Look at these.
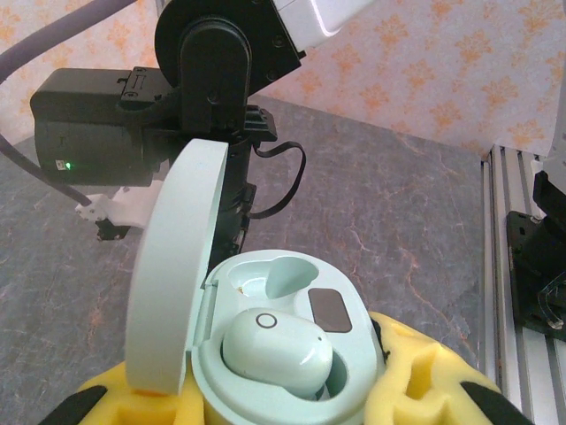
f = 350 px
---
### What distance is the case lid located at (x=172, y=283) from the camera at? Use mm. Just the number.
54

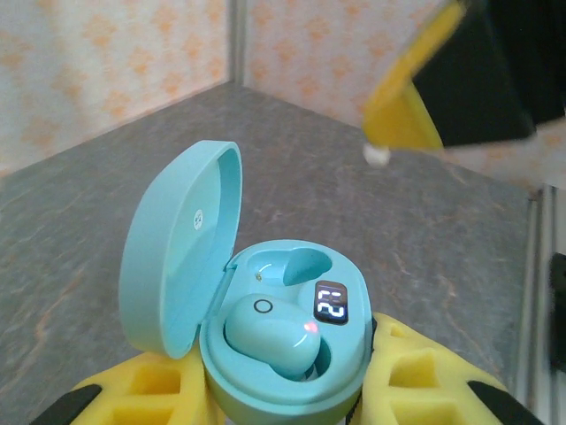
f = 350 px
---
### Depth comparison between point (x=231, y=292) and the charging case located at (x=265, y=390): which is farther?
point (x=231, y=292)

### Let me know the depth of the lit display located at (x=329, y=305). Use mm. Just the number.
85

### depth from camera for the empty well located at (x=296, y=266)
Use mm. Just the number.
108

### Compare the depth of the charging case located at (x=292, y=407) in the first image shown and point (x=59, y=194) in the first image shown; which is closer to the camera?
charging case located at (x=292, y=407) in the first image shown

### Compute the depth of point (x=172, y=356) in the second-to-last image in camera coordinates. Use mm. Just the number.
55

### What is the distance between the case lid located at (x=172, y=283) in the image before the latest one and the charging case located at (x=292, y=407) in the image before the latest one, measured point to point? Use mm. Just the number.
28

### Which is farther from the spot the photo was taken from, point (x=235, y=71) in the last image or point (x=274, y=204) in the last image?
point (x=235, y=71) in the last image

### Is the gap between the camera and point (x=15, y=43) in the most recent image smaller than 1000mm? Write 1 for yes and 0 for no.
1

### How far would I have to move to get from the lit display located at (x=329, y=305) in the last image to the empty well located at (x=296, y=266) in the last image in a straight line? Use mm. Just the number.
25

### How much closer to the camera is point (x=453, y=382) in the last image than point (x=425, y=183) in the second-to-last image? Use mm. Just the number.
490

